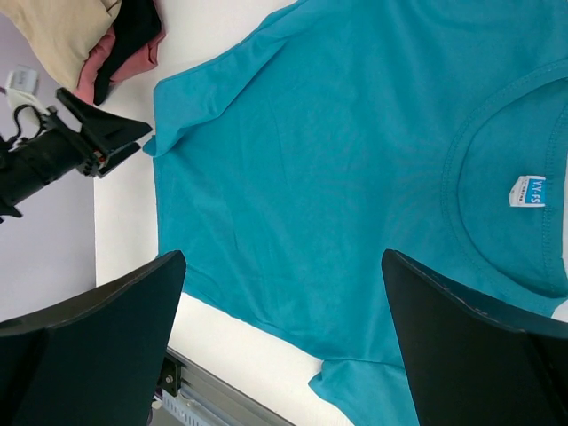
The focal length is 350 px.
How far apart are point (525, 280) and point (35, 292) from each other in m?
0.919

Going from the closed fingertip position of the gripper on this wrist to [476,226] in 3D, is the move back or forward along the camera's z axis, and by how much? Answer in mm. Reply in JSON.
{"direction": "forward", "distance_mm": 163}

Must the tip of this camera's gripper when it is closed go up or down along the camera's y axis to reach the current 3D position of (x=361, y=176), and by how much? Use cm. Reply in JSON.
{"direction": "up", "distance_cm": 6.3}

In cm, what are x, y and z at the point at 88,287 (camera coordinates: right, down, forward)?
(-49.7, 17.8, 86.8)

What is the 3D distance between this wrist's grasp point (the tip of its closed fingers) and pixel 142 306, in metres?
0.061

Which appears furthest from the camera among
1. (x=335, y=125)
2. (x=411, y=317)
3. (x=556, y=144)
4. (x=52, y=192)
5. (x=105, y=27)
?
(x=52, y=192)

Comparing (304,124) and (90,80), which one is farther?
(90,80)

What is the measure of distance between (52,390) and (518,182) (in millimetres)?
334

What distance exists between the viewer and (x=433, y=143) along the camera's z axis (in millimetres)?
329

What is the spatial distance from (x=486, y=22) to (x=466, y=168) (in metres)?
0.123

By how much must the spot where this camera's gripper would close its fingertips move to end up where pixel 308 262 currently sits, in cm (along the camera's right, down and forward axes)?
(3.0, 3.7, 27.7)

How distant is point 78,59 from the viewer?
57.1 centimetres

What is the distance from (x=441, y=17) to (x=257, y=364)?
475mm

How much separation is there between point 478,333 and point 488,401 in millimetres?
14

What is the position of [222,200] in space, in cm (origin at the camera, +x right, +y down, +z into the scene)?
(-9.4, -2.6, 51.8)

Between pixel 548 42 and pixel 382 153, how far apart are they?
0.511 ft

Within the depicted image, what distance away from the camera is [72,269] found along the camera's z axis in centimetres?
83.4

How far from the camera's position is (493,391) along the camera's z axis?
0.233 ft

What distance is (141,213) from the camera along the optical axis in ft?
2.187

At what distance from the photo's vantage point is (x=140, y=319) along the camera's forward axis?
4.18 inches

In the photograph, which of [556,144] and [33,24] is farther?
[33,24]

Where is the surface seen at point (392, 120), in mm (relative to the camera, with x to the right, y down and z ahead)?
(109, -99, 351)

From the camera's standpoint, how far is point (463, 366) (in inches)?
3.25

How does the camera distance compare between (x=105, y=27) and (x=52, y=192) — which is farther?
(x=52, y=192)

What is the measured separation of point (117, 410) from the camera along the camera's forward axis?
0.304 feet

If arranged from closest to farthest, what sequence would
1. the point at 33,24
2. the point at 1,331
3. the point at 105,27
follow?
the point at 1,331
the point at 105,27
the point at 33,24

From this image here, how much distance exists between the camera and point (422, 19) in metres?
0.325
